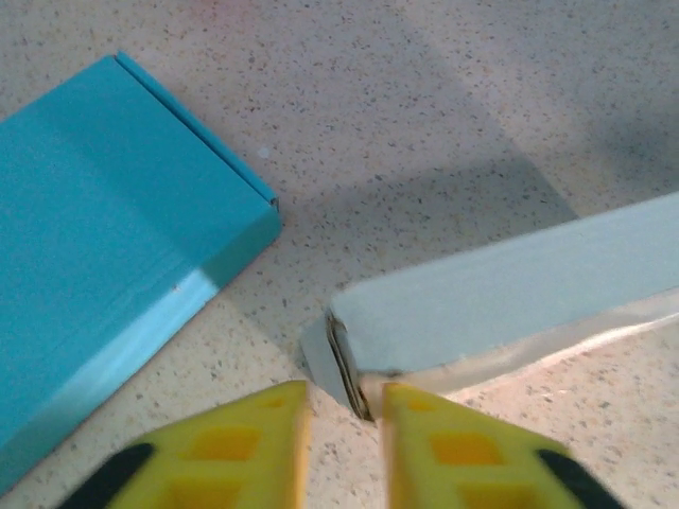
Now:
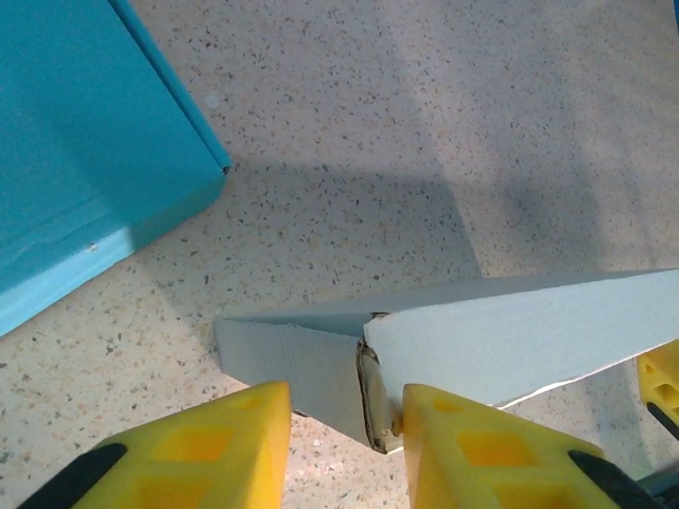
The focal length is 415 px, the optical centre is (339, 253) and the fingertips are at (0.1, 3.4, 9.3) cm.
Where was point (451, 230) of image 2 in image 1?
[540, 202]
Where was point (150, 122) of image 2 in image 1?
[204, 181]
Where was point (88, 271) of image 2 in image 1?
[184, 311]
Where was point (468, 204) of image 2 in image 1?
[556, 169]
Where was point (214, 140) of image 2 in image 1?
[258, 181]
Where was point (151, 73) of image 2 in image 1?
[199, 144]
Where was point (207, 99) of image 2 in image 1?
[259, 152]
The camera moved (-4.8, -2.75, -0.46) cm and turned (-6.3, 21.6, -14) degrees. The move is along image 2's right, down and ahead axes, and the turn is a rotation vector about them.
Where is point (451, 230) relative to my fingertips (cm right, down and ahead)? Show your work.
In image 1: (540, 202)
Lens distortion: small
Without the rotation = (540, 202) rotated by (6.3, -21.6, 14) degrees = (383, 190)
Parallax in x = 383 - 451 = -68 px
Pixels from centre = 383 - 339 = 44 px
Depth = (focal length * move right - pixels from centre * move ahead) / parallax = (415 * (-4.8) - 44 * (-0.46)) / (-68) = (-1992 - (-20.24)) / (-68) = -1971.76 / (-68) = 29.0 cm
Right of the camera = (x - centre x) * depth / focal length = (451 - 339) * 29.0 / 415 = 7.8 cm
Down from the camera = (y - centre y) * depth / focal length = (230 - 253) * 29.0 / 415 = -1.6 cm
Offset = (right, down, depth) - fingertips = (7.8, -1.6, 29.0) - (0.1, 3.4, 9.3) = (7.7, -5.0, 19.7) cm
Would the fingertips close on that exact spot? no
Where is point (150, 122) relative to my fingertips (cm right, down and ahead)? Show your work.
In image 1: (204, 181)
Lens distortion: small
Without the rotation = (204, 181) rotated by (6.3, -21.6, 14) degrees = (25, 49)
Parallax in x = 25 - 150 = -125 px
Pixels from centre = 25 - 339 = -314 px
Depth = (focal length * move right - pixels from centre * move ahead) / parallax = (415 * (-4.8) - (-314) * (-0.46)) / (-125) = (-1992 - 144.44) / (-125) = -2136.44 / (-125) = 17.1 cm
Right of the camera = (x - centre x) * depth / focal length = (150 - 339) * 17.1 / 415 = -7.8 cm
Down from the camera = (y - centre y) * depth / focal length = (122 - 253) * 17.1 / 415 = -5.4 cm
Offset = (right, down, depth) - fingertips = (-7.8, -5.4, 17.1) - (0.1, 3.4, 9.3) = (-7.9, -8.8, 7.8) cm
Would the fingertips close on that exact spot? no
